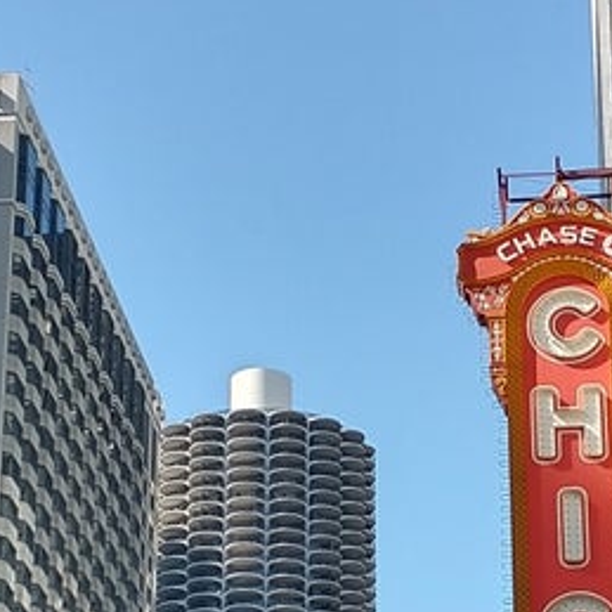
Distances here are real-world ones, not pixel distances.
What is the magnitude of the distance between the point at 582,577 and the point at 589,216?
27.0 ft

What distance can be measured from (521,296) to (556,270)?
108 cm

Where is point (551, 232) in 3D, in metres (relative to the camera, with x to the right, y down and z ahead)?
(4.99, -1.49, 47.22)

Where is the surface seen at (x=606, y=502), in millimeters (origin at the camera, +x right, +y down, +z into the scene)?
(5642, 3679, 43431)

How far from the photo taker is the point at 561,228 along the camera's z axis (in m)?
47.3

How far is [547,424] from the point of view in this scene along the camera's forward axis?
44.6 metres

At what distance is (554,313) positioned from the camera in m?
46.0

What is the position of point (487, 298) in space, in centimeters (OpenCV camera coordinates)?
(364, -15, 4648)

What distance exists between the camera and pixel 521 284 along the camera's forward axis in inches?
1822

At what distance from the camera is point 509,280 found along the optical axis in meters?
46.4

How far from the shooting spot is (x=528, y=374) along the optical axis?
4516 cm

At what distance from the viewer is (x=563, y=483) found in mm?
43774

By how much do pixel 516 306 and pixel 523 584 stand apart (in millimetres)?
6238

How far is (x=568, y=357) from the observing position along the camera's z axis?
45.3 meters

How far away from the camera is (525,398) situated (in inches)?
1766
